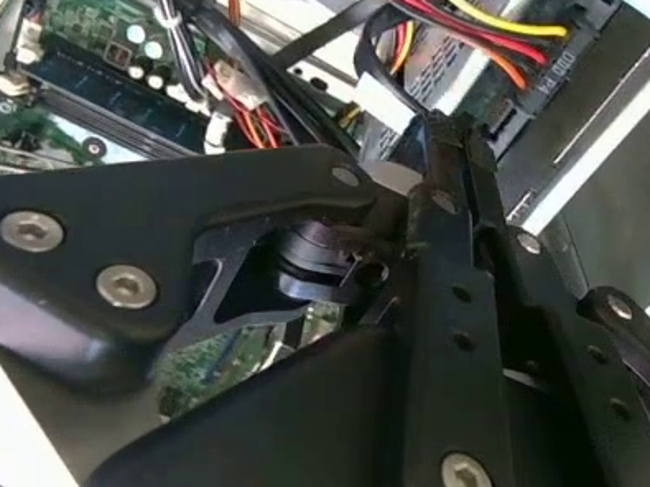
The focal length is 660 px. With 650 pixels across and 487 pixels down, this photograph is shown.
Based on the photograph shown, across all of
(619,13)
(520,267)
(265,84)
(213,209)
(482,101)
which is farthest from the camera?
(265,84)

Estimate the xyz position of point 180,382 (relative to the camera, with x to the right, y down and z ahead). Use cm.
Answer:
(-9.1, 8.8, 43.9)

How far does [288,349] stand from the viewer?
1.036 ft

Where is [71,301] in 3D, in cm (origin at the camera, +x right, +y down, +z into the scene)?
(-2.5, 0.6, 7.0)

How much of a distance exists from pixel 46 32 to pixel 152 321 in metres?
0.276

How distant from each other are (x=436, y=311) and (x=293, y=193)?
1.22 inches

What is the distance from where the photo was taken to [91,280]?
0.239ft

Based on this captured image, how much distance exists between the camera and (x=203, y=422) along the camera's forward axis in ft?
0.221

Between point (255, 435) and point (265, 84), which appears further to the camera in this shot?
point (265, 84)

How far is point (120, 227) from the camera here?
0.266 ft

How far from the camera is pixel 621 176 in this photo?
25.3 centimetres

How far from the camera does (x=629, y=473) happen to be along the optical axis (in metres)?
0.071

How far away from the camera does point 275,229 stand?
0.345 feet

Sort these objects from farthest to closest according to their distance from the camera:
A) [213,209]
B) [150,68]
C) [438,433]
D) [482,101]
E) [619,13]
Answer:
[150,68], [482,101], [619,13], [213,209], [438,433]

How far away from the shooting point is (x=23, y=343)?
0.071 m

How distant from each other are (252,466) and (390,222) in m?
0.060

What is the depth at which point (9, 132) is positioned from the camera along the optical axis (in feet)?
1.097

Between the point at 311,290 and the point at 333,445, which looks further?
the point at 311,290

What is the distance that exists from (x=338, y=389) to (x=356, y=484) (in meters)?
0.012

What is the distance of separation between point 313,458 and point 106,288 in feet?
0.093

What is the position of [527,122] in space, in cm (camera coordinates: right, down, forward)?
(5.1, -3.1, 16.0)

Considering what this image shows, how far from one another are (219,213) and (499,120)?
95 millimetres

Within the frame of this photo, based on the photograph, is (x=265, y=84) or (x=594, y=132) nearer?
(x=594, y=132)
